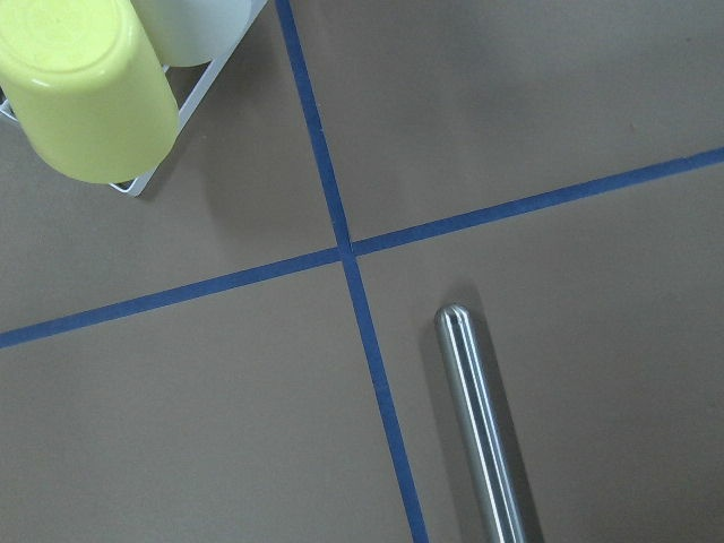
Operator: i need the depth for the surface at <545, 151>
(Unit: cm) Tell me briefly.
Robot: Depth: 35.0 cm.
Operator: Please tell me the depth of the steel muddler seen at <484, 430> as seen from the camera. (Unit: cm) Tell me briefly.
Robot: 32.9 cm, roughly.
Operator: If I'm looking through this camera, how far away is the surface at <182, 42> in cm? Tell me briefly.
Robot: 26.3 cm, roughly.
Operator: What distance is the surface at <170, 459> from the camera at in cm? Tell me briefly.
Robot: Depth: 34.6 cm.
Operator: distance the steel muddler seen at <484, 430> and the surface at <25, 484>
(Unit: cm) Answer in a sentence.
Robot: The distance is about 30.4 cm.
Operator: If I'm looking through this camera, how far away is the surface at <548, 43> in cm? Tell me briefly.
Robot: 35.3 cm or so.
Operator: Calculate the distance from the surface at <170, 459> to the surface at <548, 43>. (Unit: cm) Answer in a sentence.
Robot: The distance is about 37.4 cm.
